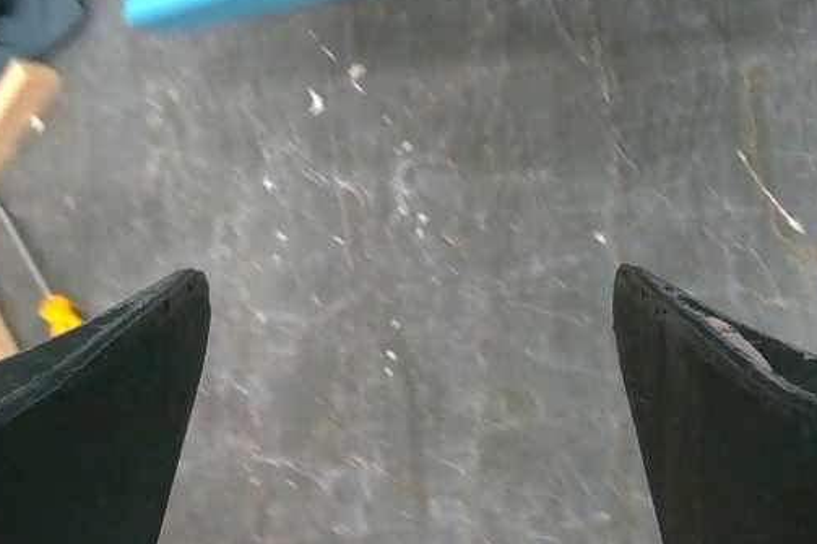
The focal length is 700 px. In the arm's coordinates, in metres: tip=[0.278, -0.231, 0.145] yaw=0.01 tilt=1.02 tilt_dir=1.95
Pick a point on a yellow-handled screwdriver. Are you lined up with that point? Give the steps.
Yellow-handled screwdriver: at (59, 310)
Going straight down, the gripper lands at: (589, 258)
Error right in the picture ≈ -0.293 m
Error up in the picture ≈ -0.033 m
Picture right, in the arm's axes = (cos(yaw), sin(yaw)) = (cos(0.01), sin(0.01)) = (1.000, 0.010)
Picture up, in the arm's axes = (-sin(yaw), cos(yaw)) = (-0.010, 1.000)
Move = error right × picture right + error up × picture up = -0.293 × (1.000, 0.010) + (-0.033) × (-0.010, 1.000) = (-0.293, -0.036) m
Target = tip + move = (0.278, -0.231) + (-0.293, -0.036) = (-0.015, -0.267) m
Length of the move = √((-0.293)² + (-0.036)²) = 0.295 m
Lined up (within 0.02 m)? 0.295 ≥ 0.02, so no
